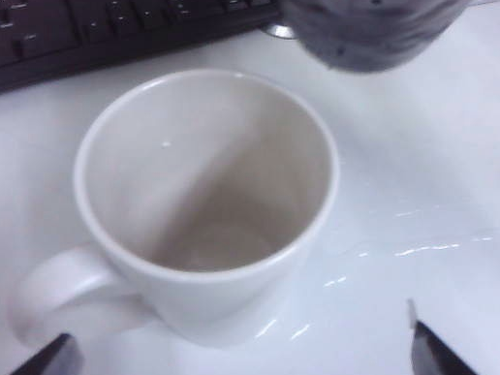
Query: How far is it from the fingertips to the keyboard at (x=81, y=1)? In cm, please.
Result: That's about 31.5 cm.
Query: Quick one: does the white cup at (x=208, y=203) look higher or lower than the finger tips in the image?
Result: The white cup at (x=208, y=203) is higher in the image.
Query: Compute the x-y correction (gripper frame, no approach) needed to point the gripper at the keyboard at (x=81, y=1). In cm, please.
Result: The alignment correction needed for the keyboard at (x=81, y=1) in the gripper frame is 14.3 cm to the left and 2.7 cm up.
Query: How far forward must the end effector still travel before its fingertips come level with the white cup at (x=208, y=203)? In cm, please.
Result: Roughly 12.7 cm.
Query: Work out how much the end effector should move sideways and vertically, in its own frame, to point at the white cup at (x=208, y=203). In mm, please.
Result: You'd move 32 mm to the left and 50 mm down.
